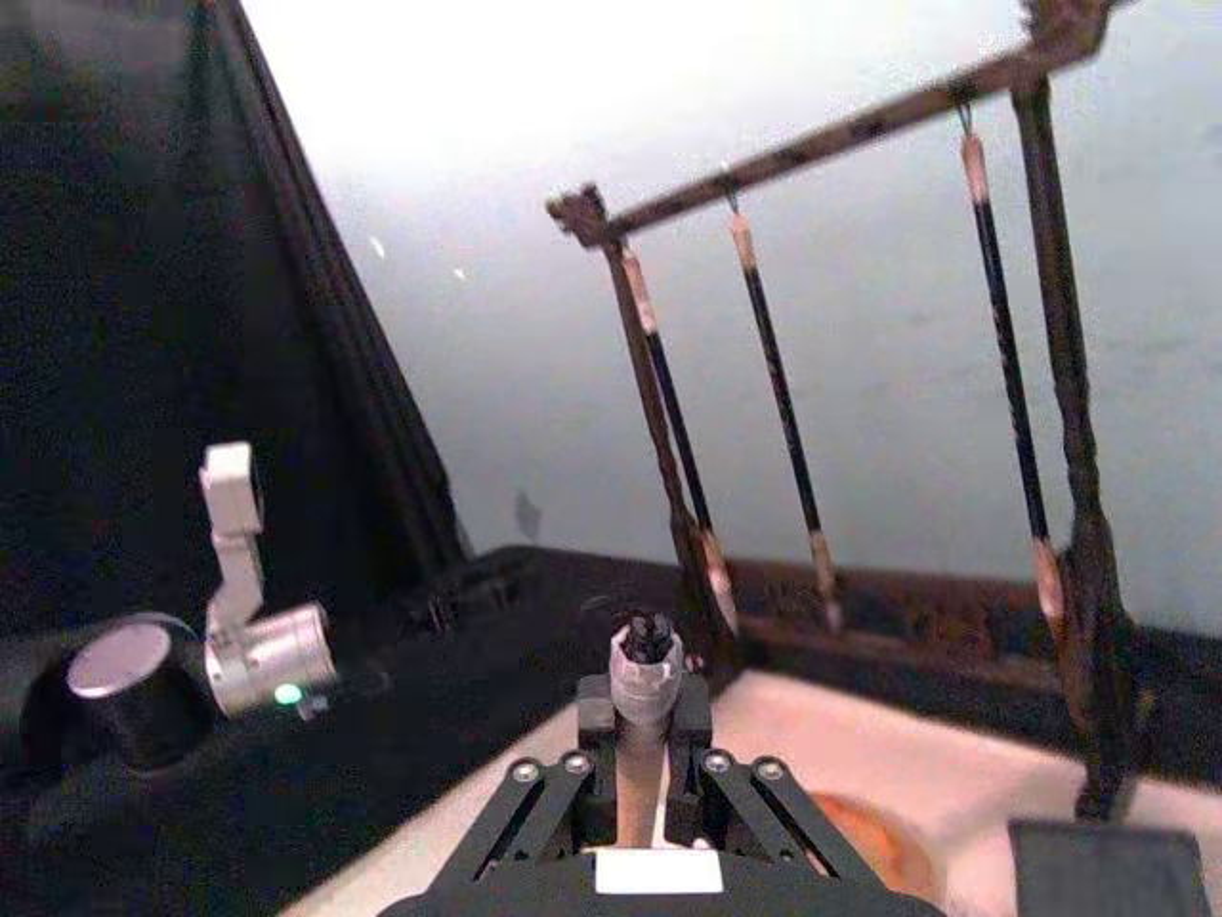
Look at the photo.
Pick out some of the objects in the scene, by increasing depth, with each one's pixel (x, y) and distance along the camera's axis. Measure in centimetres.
black cylindrical container: [126, 679]; 45.0 cm
white gimbal camera: [275, 658]; 48.8 cm
black curtain: [176, 276]; 96.9 cm

